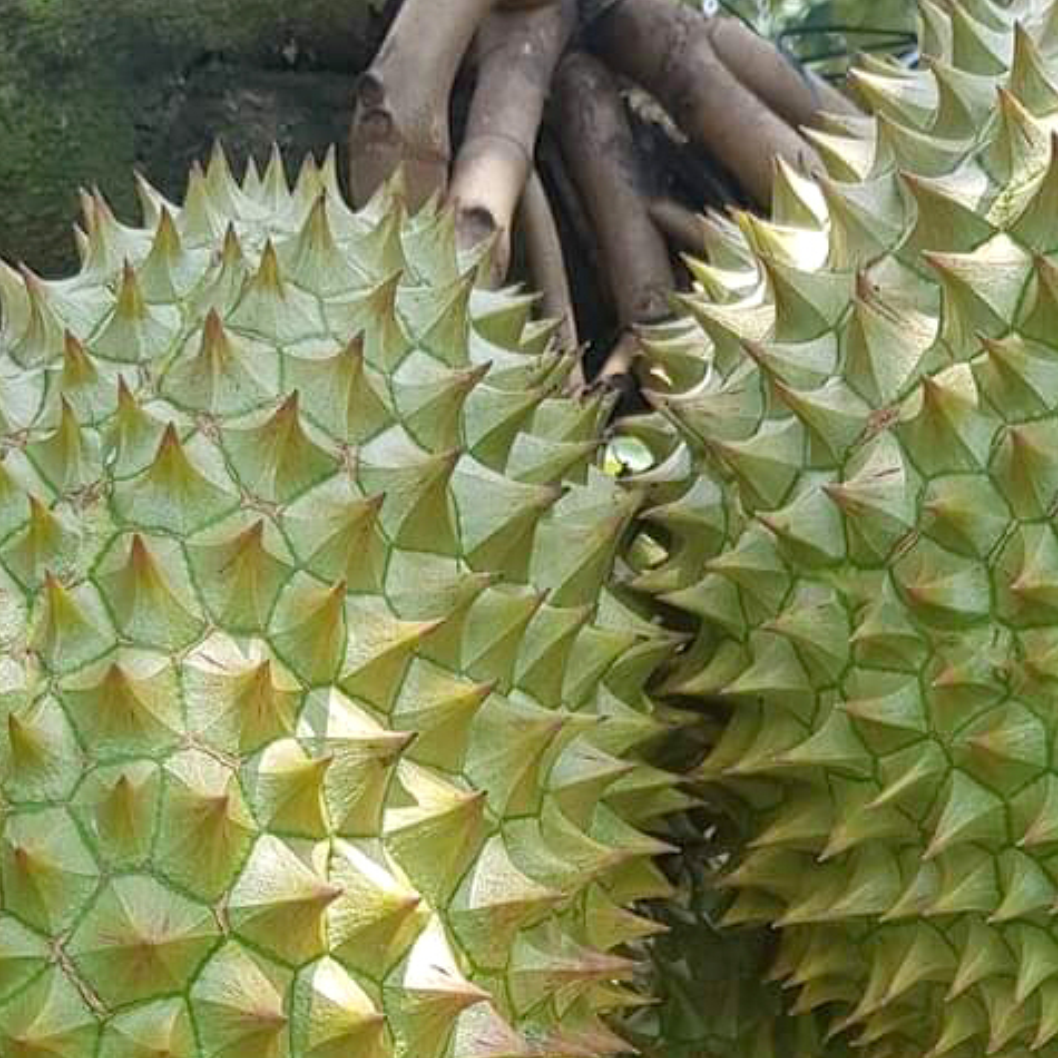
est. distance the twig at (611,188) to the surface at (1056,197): 13.2 centimeters
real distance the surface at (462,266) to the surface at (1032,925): 15.4 centimeters
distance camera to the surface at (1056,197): 55.1 centimeters
